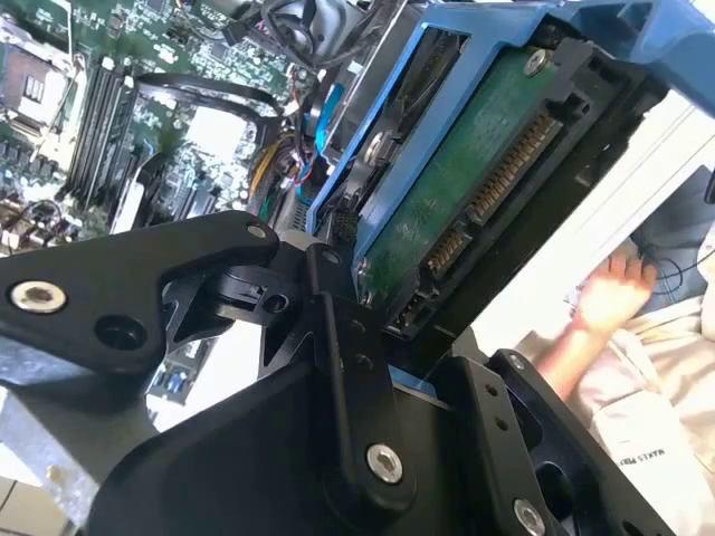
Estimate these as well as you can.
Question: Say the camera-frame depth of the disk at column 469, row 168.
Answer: 9.8 cm

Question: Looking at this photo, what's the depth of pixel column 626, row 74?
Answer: 7.5 cm

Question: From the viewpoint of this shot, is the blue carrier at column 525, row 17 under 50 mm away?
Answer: no

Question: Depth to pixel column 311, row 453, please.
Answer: 6.8 cm

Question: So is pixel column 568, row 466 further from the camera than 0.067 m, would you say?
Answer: yes

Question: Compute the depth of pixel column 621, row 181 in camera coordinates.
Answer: 47.0 cm

